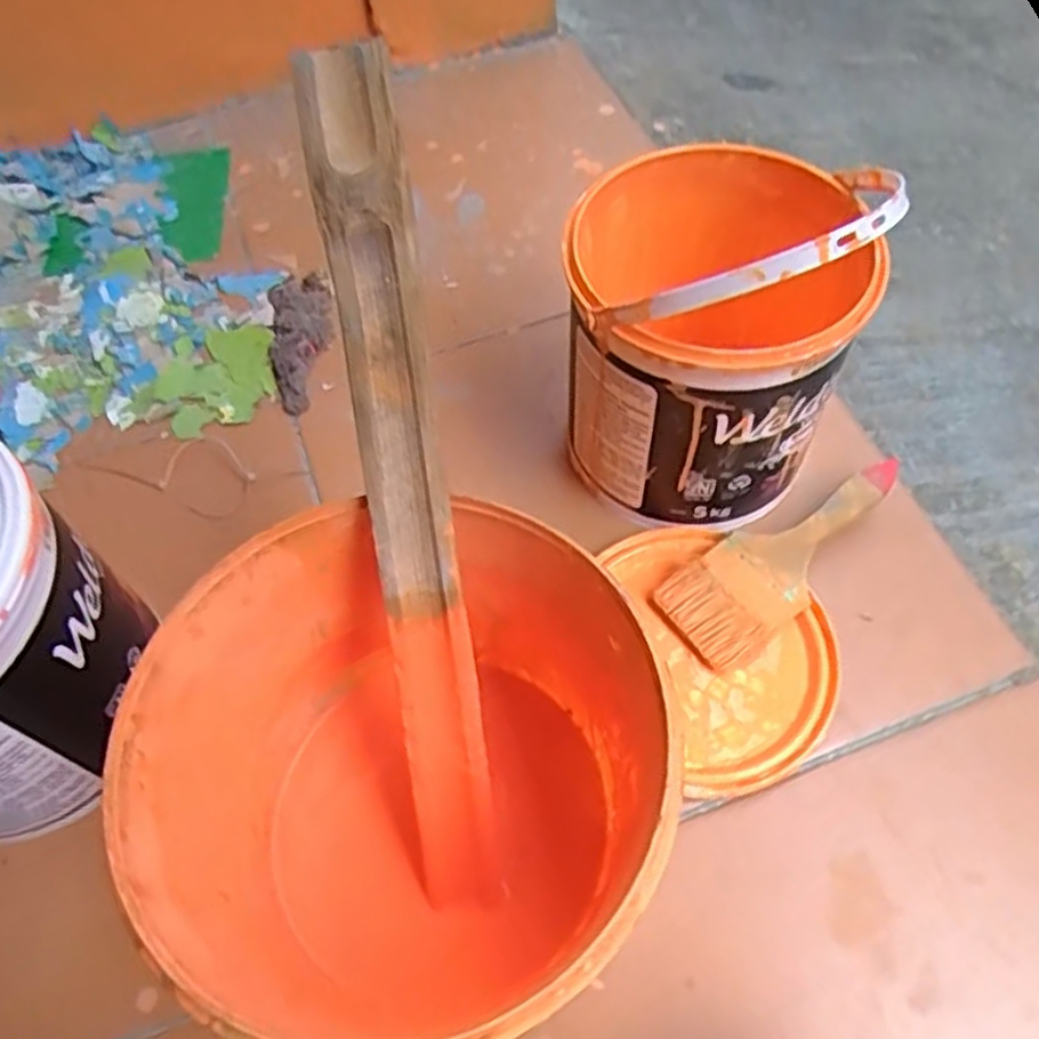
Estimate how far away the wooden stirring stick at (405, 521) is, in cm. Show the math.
Opposite edges: (333, 49), (478, 900)
Physical size across the line of sight ≈ 38.7 cm
Size in pixels = √((478 - 333)² + (900 - 49)²) = 863 px
Focal length ≈ 850 px
Distance = focal length · physical size / size in pixels = 850 · 38.7 / 863 = 38.1 cm
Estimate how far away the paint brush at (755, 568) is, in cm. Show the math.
Opposite edges: (684, 641), (895, 458)
Physical size across the line of sight ≈ 18.5 cm
Size in pixels = √((895 - 684)² + (641 - 458)²) = 279 px
Distance = focal length · physical size / size in pixels = 850 · 18.5 / 279 = 56.4 cm
